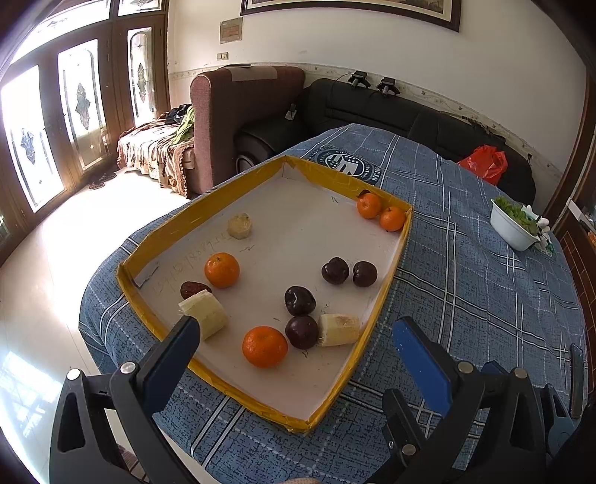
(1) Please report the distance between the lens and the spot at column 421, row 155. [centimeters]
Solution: 58.8 centimeters
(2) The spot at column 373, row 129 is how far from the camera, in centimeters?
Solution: 65.2 centimeters
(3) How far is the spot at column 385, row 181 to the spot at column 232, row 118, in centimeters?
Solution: 119.0 centimeters
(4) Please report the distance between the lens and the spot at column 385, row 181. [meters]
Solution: 0.419 meters
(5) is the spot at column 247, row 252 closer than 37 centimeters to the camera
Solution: yes
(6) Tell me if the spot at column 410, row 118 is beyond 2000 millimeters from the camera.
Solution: no
